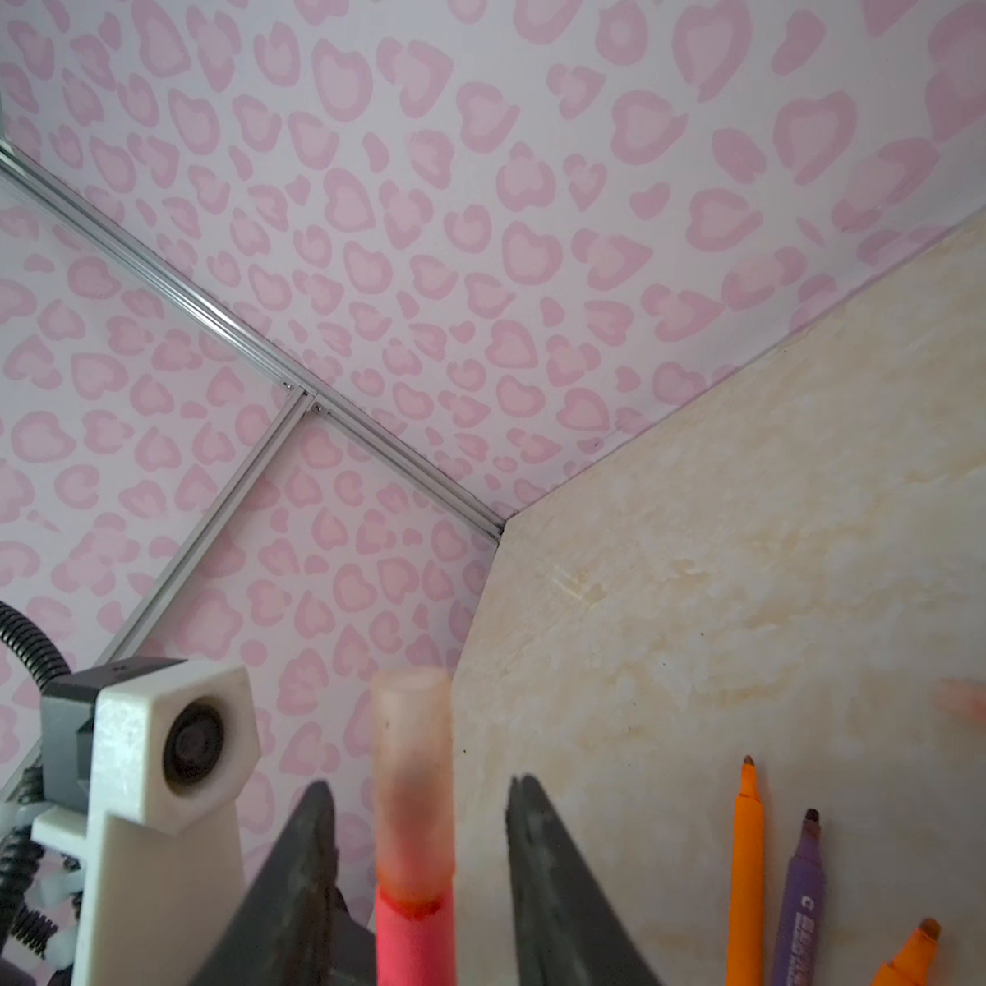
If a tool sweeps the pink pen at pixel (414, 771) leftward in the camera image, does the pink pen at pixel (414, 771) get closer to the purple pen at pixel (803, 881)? no
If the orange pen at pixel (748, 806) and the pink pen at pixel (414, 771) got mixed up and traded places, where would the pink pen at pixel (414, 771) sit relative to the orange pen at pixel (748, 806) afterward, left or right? right
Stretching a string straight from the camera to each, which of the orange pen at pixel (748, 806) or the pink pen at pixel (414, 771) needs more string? the orange pen
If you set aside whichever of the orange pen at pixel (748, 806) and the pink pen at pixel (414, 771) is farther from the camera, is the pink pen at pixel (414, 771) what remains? yes
